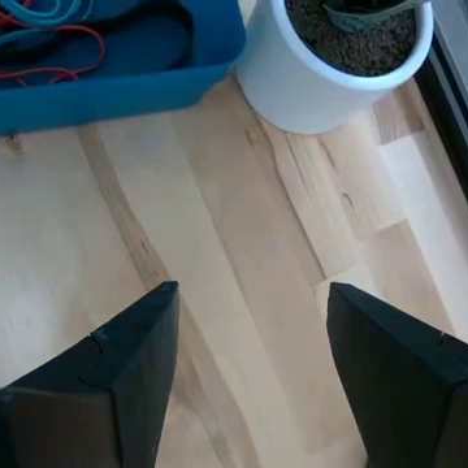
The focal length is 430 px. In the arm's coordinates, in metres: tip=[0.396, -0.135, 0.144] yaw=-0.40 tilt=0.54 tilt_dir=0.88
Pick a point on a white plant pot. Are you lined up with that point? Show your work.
White plant pot: at (303, 95)
Where the gripper would land: (194, 303)
Offset right in the image ≈ 0.053 m
Offset up in the image ≈ 0.115 m
Image right, in the arm's axes = (cos(yaw), sin(yaw)) = (cos(-0.40), sin(-0.40)) = (0.921, -0.389)
Image up, in the arm's axes = (-sin(yaw), cos(yaw)) = (0.389, 0.921)
Move = offset right × image right + offset up × image up = 0.053 × (0.921, -0.389) + 0.115 × (0.389, 0.921) = (0.094, 0.085) m
New position = tip + move = (0.396, -0.135) + (0.094, 0.085) = (0.490, -0.050) m
Distance to move = √(0.094² + 0.085²) = 0.127 m
Lined up (within 0.02 m)? 0.127 ≥ 0.02, so no
